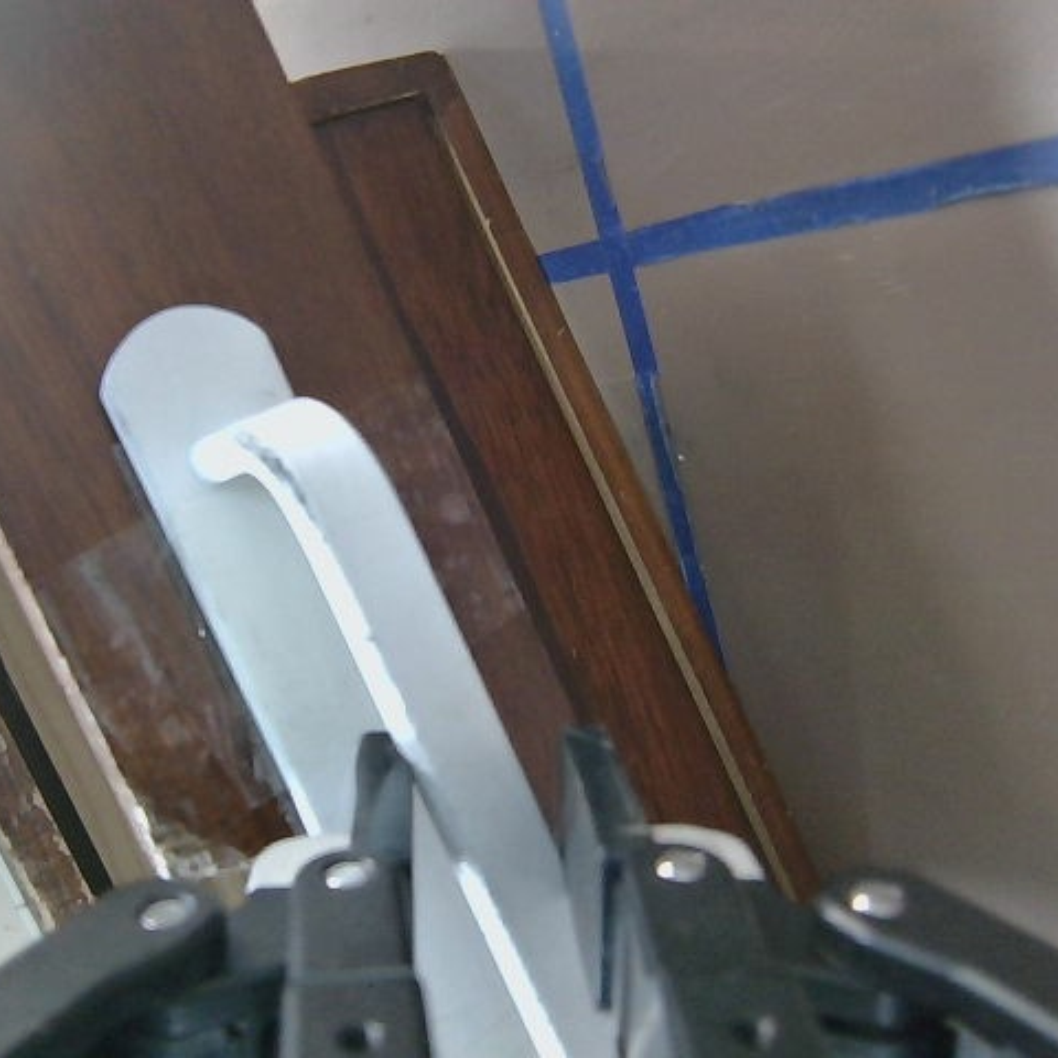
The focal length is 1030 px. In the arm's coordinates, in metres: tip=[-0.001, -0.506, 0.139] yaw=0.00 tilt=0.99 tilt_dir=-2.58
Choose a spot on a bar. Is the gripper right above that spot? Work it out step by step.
Bar: at (353, 574)
Spot straight below the gripper: (992, 443)
Error right in the picture ≈ -0.014 m
Error up in the picture ≈ 0.039 m (as if seen from straight overhead; perspective puts the point's pixel below the landing spot)
Picture right, in the arm's axes = (cos(yaw), sin(yaw)) = (cos(0.00), sin(0.00)) = (1.000, 0.000)
Picture up, in the arm's axes = (-sin(yaw), cos(yaw)) = (0.000, 1.000)
Move = error right × picture right + error up × picture up = -0.014 × (1.000, 0.000) + 0.039 × (0.000, 1.000) = (-0.014, 0.039) m
Goal = tip + move = (-0.001, -0.506) + (-0.014, 0.039) = (-0.015, -0.467) m
Length of the move = √((-0.014)² + 0.039²) = 0.041 m
Lined up (within 0.02 m)? 0.041 ≥ 0.02, so no
